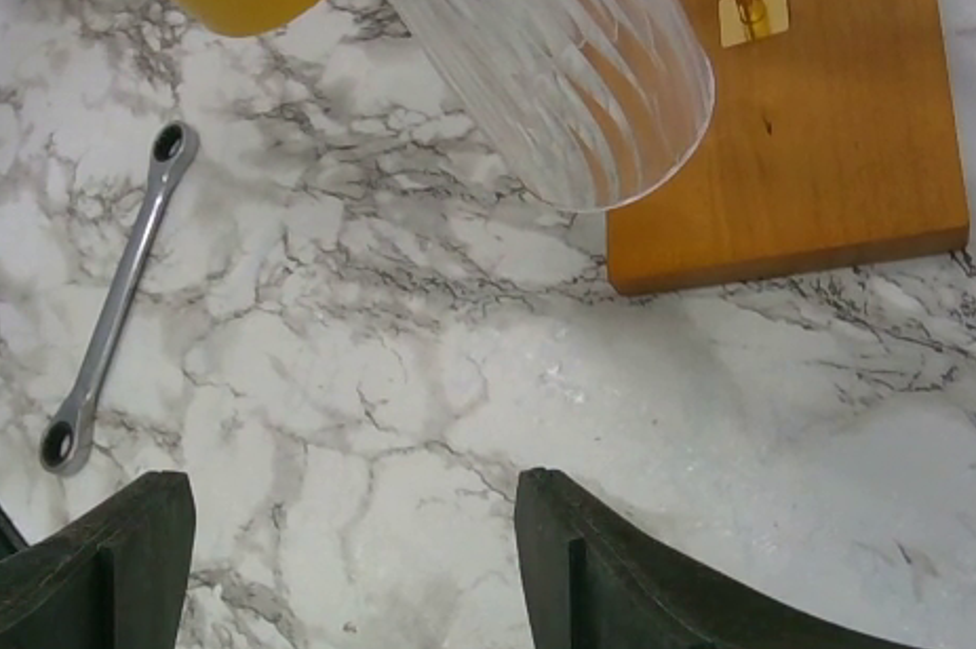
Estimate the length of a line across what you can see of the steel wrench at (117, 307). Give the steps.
Actual size ≈ 23.2 cm
Endpoints: (55, 473), (186, 124)
Size in the image = √((186 - 55)² + (473 - 124)²) = 373 px
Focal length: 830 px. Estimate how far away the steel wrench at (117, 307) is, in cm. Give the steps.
Depth = focal length × actual size / size in the image = 830 × 23.2 / 373 = 51.6 cm
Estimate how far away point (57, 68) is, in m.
0.644
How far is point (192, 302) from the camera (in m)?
0.485
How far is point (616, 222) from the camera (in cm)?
33.2
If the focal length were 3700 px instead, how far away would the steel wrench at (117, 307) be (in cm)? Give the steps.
Depth = focal length × actual size / size in the image = 3700 × 23.2 / 373 = 230.1 cm
